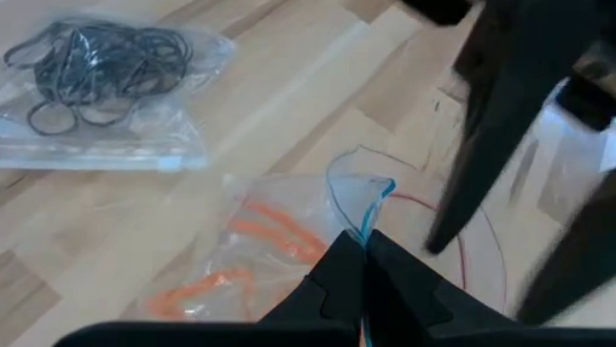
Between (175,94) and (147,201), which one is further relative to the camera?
(175,94)

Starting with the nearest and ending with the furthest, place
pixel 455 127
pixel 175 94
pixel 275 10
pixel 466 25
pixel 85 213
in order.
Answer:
pixel 85 213
pixel 175 94
pixel 455 127
pixel 275 10
pixel 466 25

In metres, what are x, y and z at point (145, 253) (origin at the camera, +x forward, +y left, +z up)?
(0.234, 0.097, -0.048)

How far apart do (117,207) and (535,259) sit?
30.2 centimetres

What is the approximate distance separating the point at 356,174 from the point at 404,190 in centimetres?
3.9

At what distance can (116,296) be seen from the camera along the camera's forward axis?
0.714ft

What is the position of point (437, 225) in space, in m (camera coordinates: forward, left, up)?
(0.115, -0.039, -0.015)

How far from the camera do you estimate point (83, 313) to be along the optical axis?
210 mm

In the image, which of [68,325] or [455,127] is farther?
[455,127]

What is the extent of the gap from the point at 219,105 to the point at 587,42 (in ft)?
0.81

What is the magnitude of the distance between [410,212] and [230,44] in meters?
0.19

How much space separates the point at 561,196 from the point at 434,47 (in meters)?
0.19

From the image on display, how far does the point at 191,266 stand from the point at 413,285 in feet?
0.63

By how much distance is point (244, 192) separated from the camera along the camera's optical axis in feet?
0.88

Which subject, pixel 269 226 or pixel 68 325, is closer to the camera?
pixel 68 325

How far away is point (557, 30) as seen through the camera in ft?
0.34

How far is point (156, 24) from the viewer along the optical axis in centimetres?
33.5

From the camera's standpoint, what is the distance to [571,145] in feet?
1.23

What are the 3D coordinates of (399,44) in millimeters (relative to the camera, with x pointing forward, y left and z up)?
(394, -92, 130)

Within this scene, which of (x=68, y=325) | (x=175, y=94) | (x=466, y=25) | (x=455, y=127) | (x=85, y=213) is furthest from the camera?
(x=466, y=25)

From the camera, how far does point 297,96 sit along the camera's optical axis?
1.074 ft

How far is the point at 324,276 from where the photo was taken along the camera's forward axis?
0.244 feet

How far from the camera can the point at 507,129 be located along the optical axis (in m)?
0.11
